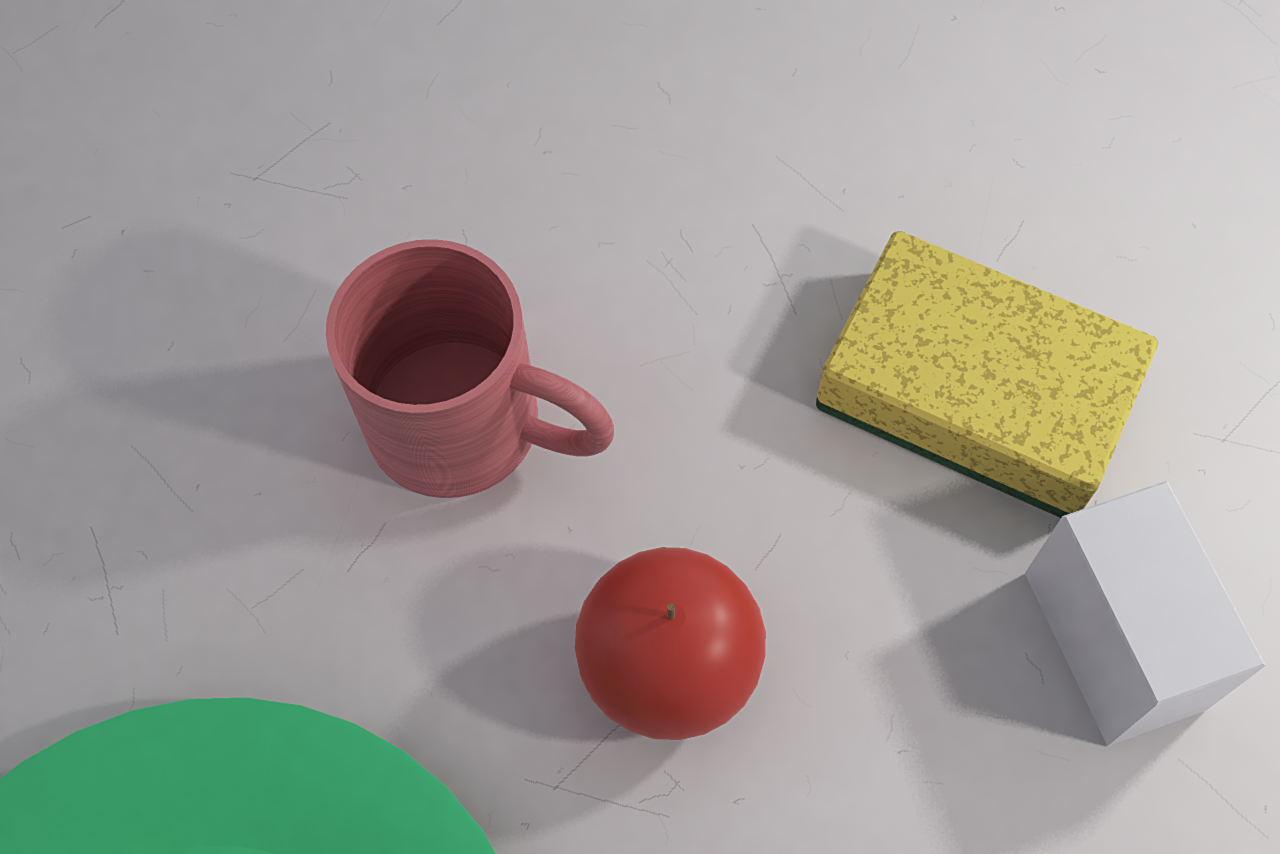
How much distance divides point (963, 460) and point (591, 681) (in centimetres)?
17.1

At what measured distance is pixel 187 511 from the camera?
23.36 inches

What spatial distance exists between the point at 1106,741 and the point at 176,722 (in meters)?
0.33

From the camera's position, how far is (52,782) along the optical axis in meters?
0.54

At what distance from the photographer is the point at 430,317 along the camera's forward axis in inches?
23.52

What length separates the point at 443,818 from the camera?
0.53 metres

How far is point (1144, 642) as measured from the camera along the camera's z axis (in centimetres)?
50.5

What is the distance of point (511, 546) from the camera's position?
58.6 centimetres

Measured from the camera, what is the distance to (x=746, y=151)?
25.97 inches

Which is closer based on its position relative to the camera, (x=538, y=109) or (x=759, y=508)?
(x=759, y=508)

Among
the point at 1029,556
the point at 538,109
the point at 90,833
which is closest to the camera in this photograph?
the point at 90,833

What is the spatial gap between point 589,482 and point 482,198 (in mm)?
139

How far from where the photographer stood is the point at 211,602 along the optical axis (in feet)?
1.90

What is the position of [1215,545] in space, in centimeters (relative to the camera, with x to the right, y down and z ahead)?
(21.9, 4.5, 58.3)

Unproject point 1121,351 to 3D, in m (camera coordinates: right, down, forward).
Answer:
(0.182, -0.029, 0.580)

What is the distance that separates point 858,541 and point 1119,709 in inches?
4.46

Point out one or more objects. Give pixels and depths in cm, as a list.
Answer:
- sponge (986, 375): 57.6 cm

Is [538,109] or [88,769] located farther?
[538,109]
